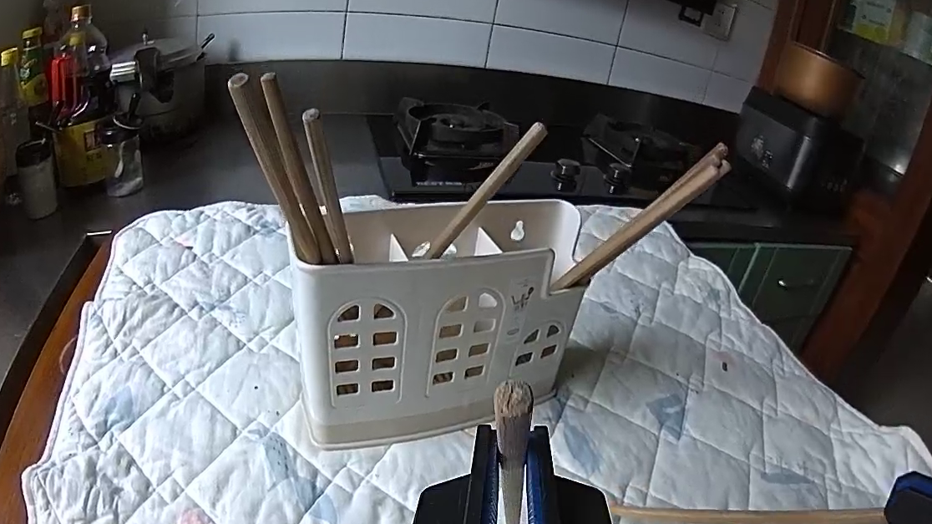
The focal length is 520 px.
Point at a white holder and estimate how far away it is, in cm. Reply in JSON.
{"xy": [408, 346], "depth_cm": 30.0}
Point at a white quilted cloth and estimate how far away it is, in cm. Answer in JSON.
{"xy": [181, 474], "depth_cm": 27.7}
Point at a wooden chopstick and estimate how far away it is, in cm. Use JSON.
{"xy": [534, 134], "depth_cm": 23.4}
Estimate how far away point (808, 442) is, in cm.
40.7
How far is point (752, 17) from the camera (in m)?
1.209
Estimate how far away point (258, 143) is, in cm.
16.1
